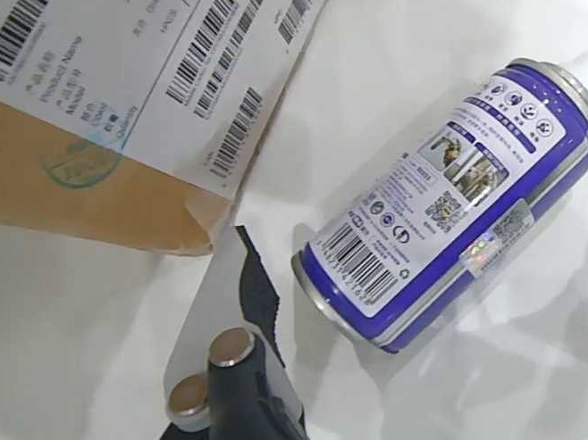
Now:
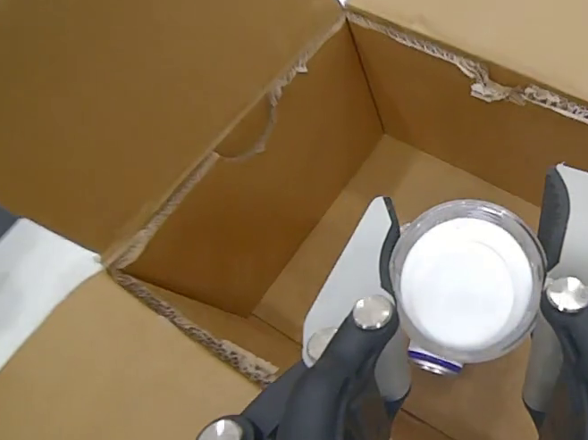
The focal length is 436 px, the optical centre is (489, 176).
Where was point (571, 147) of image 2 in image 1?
out of view
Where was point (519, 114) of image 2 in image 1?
out of view
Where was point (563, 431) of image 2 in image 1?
on the gripper
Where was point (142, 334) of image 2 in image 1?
out of view
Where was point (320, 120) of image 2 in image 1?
out of view
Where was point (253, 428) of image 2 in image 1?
on the gripper
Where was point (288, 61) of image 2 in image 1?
out of view
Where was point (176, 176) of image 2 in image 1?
out of view
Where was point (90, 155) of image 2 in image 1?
out of view
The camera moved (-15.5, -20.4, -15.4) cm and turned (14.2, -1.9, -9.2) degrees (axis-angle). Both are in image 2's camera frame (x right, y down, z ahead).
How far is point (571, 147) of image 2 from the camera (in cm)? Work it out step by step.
Same point in image 1: out of view, so can't triangulate
Estimated depth ≈ 31.6 cm
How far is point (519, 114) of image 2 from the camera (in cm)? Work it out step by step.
Same point in image 1: out of view, so can't triangulate
Estimated depth ≈ 31.3 cm
